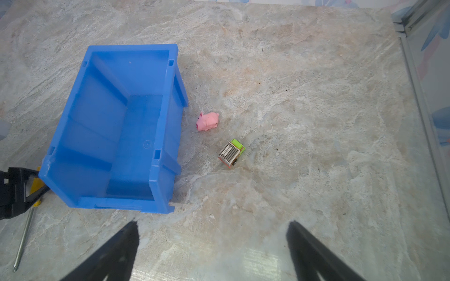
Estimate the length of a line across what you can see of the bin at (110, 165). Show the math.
True size ≈ 24.2 cm
Edge pixels: (105, 208), (123, 45)
Size in the image = sqrt((123 - 105)^2 + (208 - 45)^2) = 164 px
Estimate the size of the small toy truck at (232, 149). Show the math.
True size ≈ 4.4 cm
Edge pixels: (223, 162), (239, 142)
Size in the image = sqrt((239 - 223)^2 + (162 - 142)^2) = 26 px
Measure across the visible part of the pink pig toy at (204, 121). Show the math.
True size ≈ 4.0 cm
Edge pixels: (197, 121), (218, 121)
Size in the image = 218 - 197 = 21 px
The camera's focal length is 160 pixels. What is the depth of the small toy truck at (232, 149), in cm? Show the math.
Distance = focal length * true size / size in the image = 160 * 4.4 / 26 = 27.1 cm
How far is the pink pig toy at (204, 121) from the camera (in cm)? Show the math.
Distance = focal length * true size / size in the image = 160 * 4.0 / 21 = 30.5 cm
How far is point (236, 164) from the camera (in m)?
0.298
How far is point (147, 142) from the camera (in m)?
0.319
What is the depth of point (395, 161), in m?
0.281
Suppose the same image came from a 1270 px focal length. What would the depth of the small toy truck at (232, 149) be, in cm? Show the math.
Distance = focal length * true size / size in the image = 1270 * 4.4 / 26 = 214.9 cm
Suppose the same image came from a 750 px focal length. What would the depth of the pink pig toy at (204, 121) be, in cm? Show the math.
Distance = focal length * true size / size in the image = 750 * 4.0 / 21 = 142.9 cm
